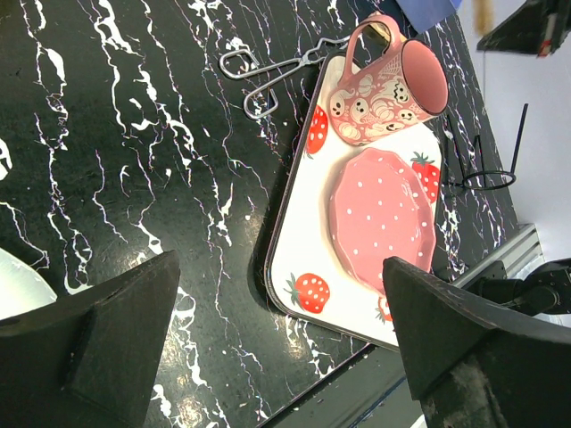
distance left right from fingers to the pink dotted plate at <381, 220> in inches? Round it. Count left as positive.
-5
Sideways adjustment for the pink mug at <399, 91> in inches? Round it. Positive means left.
-5
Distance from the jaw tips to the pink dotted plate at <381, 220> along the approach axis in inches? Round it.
8
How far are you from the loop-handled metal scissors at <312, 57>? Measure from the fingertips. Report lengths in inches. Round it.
15
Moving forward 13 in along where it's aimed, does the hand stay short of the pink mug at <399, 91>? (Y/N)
N.
